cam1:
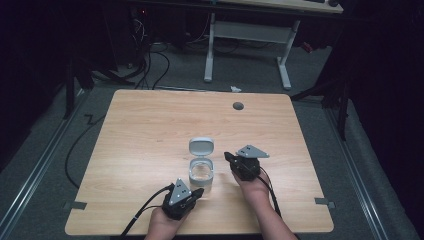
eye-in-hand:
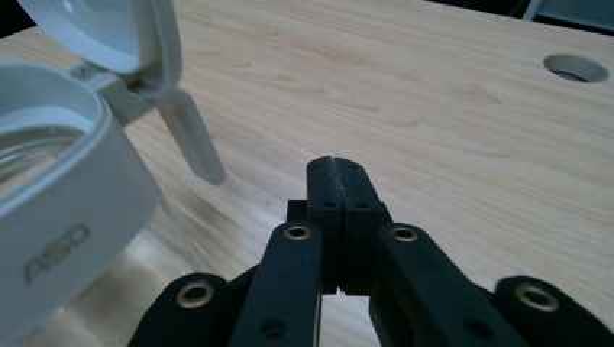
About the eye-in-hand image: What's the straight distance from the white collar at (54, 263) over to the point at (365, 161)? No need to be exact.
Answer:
18 cm
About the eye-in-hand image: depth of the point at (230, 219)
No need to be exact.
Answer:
19 cm
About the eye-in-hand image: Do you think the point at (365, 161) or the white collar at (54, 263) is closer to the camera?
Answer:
the white collar at (54, 263)
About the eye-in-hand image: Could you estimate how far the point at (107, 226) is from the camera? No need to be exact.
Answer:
9 cm
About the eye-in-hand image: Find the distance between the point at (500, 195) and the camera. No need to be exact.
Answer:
20 cm
